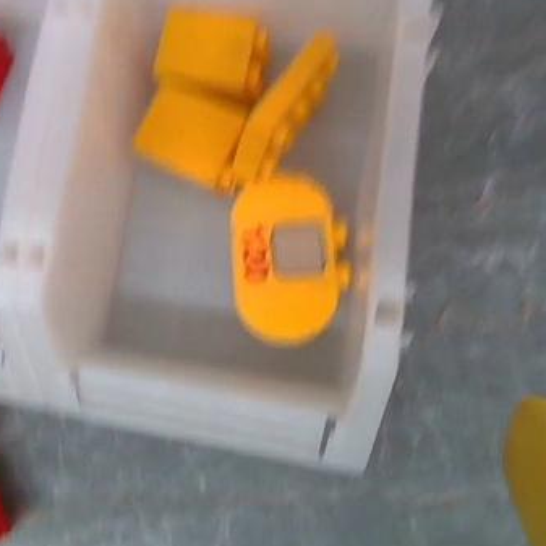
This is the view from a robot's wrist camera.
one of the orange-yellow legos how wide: About 3.9 cm across.
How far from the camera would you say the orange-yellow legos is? I'd say 25.2 cm.
